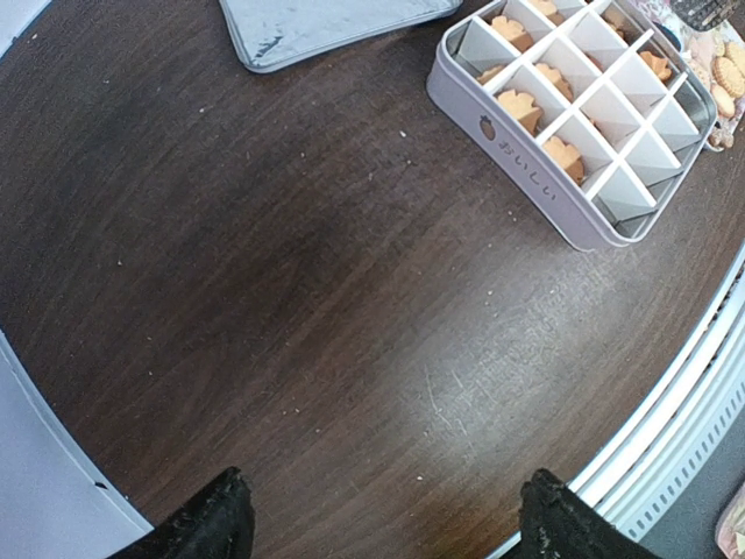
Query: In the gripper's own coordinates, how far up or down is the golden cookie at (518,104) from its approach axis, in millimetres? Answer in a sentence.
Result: Viewed through the wrist-mounted camera, the golden cookie at (518,104) is displaced vertically from the gripper's boresight by 105mm up.
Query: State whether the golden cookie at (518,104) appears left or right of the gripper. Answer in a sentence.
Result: In the photo, the golden cookie at (518,104) is found to the right of the gripper.
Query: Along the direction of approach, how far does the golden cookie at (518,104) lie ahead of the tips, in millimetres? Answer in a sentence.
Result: Along the tool axis, the golden cookie at (518,104) sits beyond the tool tip by 202mm.
